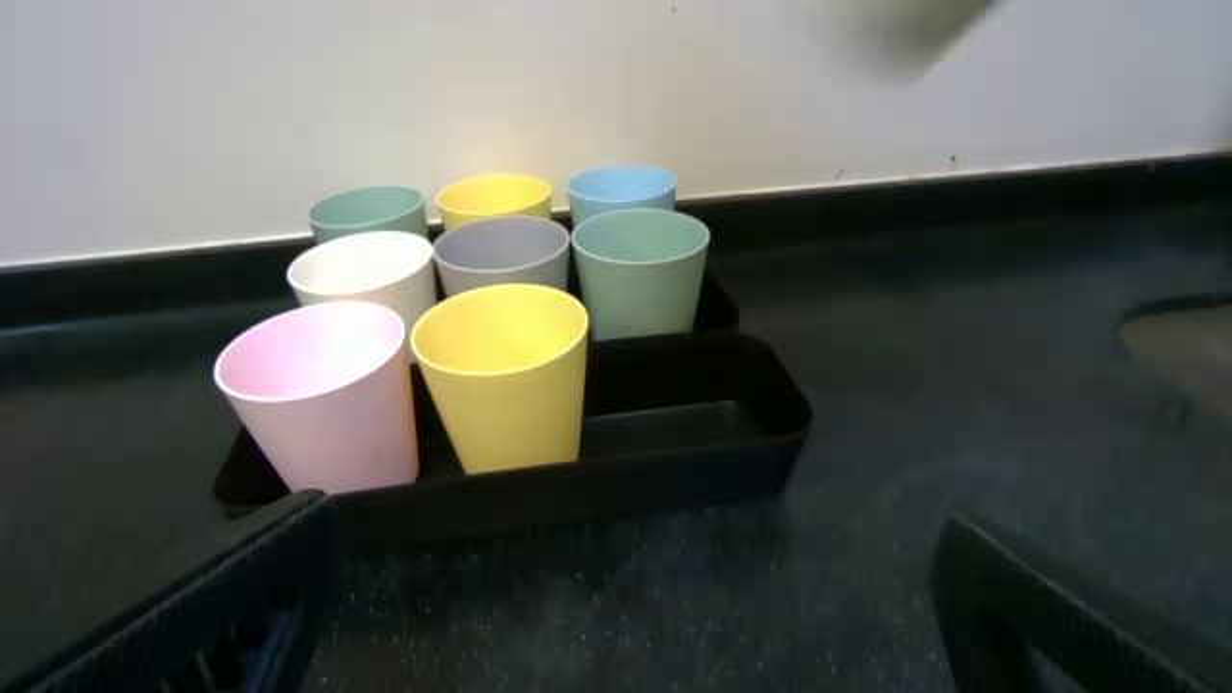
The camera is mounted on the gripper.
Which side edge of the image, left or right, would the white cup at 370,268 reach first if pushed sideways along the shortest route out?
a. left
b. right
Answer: a
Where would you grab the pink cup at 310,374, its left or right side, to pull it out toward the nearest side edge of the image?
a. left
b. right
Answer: a
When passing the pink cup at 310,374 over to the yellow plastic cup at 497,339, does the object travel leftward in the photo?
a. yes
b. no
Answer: b
